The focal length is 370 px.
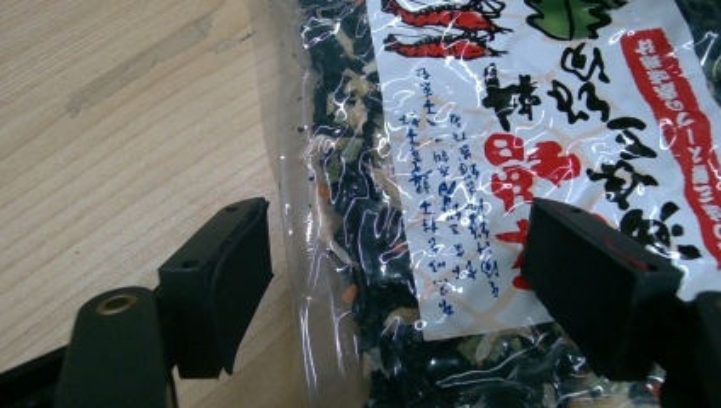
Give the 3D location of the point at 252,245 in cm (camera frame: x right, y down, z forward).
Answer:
(-2.4, 0.9, 8.3)

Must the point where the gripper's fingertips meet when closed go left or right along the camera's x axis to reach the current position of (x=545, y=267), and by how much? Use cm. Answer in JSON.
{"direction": "right", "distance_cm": 3.1}

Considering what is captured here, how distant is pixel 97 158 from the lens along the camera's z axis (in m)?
0.127

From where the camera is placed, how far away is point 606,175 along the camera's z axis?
104 millimetres

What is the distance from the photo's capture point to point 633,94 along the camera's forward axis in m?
0.111

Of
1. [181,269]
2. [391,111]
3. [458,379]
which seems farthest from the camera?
[391,111]

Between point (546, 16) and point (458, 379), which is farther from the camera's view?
point (546, 16)

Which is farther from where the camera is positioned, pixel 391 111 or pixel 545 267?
pixel 391 111

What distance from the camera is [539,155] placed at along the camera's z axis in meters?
0.107

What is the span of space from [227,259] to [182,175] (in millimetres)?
67

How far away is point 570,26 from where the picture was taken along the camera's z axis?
0.119 metres

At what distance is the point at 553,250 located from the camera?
0.257ft

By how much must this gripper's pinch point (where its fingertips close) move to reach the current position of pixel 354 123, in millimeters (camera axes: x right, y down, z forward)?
(-11, -33, 1)

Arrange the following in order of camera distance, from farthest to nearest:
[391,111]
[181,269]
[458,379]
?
[391,111]
[458,379]
[181,269]

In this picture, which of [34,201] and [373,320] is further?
[34,201]

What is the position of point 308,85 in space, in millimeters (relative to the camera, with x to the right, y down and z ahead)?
(-17, -39, 123)

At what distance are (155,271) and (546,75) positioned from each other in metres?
0.137

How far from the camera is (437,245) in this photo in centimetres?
10.2

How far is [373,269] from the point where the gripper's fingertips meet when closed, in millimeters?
17

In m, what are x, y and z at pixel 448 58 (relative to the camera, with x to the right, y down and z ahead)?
(0.028, -0.047, 0.119)

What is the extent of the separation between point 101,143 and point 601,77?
16.7 centimetres

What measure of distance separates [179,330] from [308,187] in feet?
0.182

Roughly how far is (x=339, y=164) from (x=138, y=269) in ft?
0.235

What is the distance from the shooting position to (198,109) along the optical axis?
0.435 feet

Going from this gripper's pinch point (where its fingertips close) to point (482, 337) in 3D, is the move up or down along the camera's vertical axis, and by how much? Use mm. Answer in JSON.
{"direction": "down", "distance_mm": 27}

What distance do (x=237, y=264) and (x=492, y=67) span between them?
97 mm

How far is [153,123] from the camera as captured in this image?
0.430 feet
